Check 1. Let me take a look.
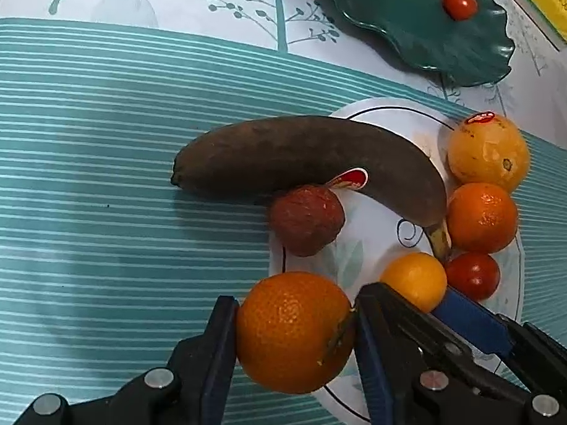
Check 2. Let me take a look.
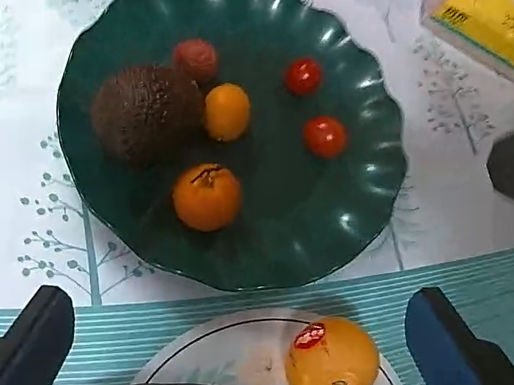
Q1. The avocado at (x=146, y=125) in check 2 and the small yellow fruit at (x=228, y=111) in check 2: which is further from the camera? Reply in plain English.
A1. Farther: the small yellow fruit

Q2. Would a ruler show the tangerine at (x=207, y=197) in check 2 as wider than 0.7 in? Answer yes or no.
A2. yes

